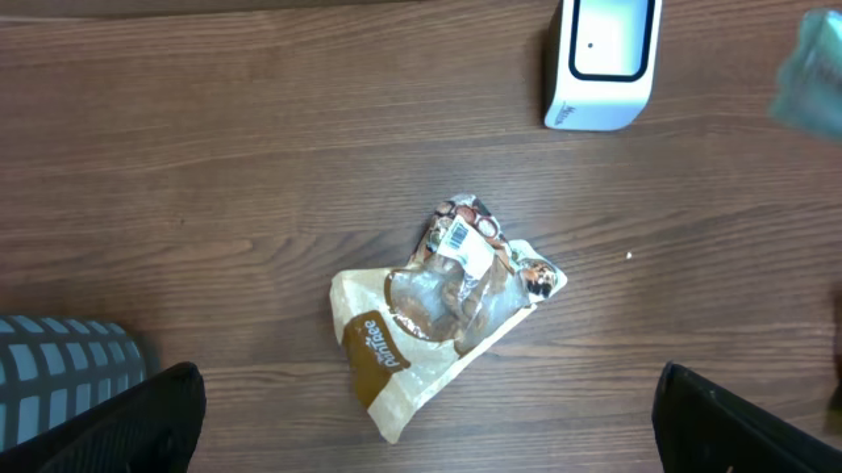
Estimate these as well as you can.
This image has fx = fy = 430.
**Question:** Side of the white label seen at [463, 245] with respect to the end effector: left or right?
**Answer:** right

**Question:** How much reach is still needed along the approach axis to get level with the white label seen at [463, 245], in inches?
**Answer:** around 10.5 in

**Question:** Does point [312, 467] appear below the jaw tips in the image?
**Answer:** yes

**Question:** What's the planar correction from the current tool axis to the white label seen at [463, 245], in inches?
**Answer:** right 1.4 in, down 3.9 in

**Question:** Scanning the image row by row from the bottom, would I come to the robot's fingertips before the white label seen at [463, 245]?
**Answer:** yes

